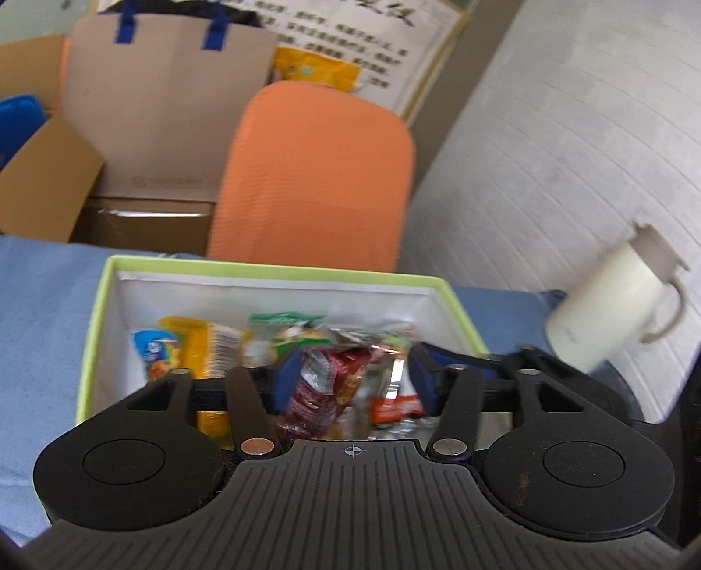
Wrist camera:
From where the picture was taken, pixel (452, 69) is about 798 millimeters away.
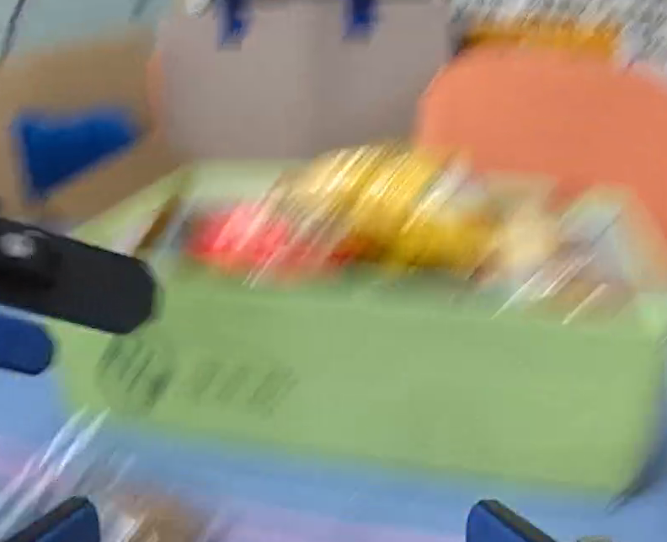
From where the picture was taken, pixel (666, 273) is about 657 millimeters away.
